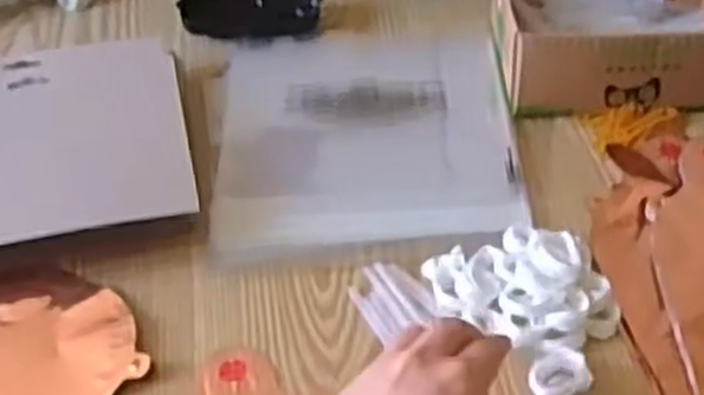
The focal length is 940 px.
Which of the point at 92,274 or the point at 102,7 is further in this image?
the point at 102,7

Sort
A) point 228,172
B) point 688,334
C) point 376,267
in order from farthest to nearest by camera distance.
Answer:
point 228,172, point 376,267, point 688,334

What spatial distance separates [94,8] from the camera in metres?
0.805

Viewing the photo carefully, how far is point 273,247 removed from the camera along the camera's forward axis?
602 millimetres

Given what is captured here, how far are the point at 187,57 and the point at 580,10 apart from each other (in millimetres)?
305

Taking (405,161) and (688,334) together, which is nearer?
(688,334)

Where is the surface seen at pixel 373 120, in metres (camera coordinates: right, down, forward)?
(0.016, -0.056, 0.685)

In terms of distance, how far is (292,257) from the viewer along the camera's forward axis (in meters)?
0.595

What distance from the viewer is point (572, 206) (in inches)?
23.96

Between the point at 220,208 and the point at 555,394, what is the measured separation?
24.9 centimetres

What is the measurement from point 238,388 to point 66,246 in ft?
0.509

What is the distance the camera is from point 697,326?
53.3 cm

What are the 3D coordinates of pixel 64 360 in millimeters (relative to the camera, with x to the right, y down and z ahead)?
(-157, 90, 540)

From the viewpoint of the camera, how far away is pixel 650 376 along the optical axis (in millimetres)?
518

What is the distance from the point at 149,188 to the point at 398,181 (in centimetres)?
16.1

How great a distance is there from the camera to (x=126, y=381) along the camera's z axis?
52.9cm

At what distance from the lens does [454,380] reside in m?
0.405

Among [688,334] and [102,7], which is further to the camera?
[102,7]

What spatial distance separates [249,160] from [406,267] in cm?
14.3

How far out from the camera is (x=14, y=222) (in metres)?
0.603

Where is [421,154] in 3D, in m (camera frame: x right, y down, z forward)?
(0.049, -0.030, 0.658)

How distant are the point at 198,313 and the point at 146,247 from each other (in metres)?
0.064

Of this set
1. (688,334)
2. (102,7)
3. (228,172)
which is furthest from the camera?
(102,7)
